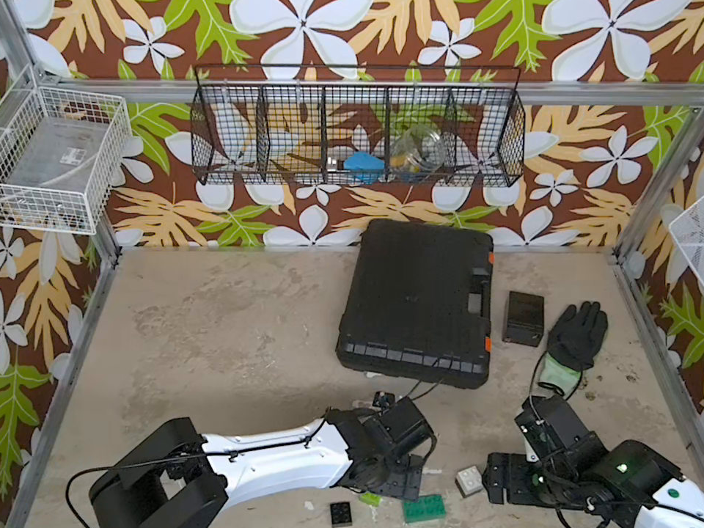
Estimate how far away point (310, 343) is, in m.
1.068
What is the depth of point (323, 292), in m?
1.149
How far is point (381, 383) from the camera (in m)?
1.010
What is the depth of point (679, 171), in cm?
106.0
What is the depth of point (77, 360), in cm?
110.2
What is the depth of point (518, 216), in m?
1.199
